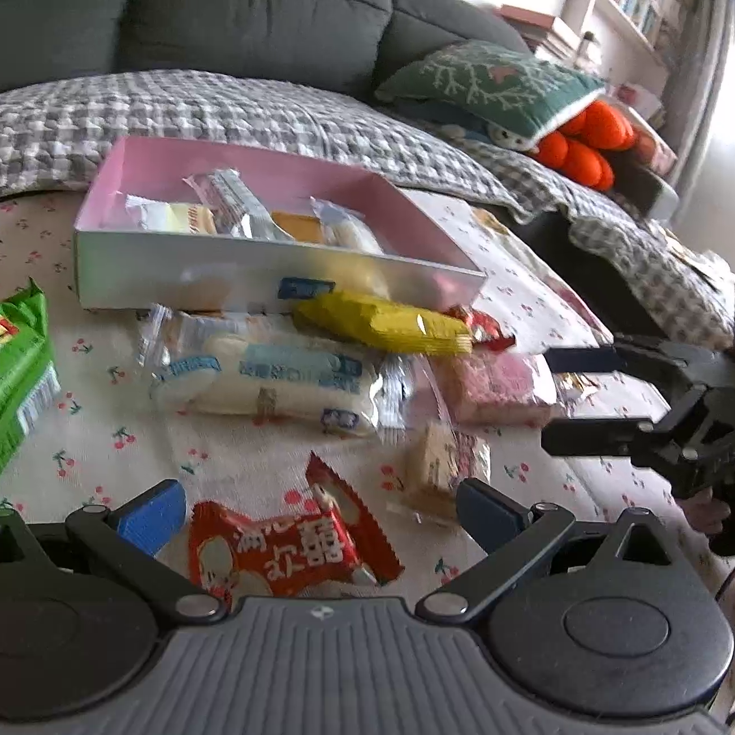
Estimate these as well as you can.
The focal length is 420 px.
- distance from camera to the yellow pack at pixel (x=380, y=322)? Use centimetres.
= 17.2
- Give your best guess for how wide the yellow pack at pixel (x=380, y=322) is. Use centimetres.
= 2.2
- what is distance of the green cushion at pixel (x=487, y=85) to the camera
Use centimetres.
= 61.5
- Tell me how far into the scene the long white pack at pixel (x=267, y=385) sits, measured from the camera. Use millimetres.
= 185
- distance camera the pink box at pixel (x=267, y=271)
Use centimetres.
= 21.6
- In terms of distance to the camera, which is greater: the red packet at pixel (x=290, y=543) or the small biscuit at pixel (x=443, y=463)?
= small biscuit
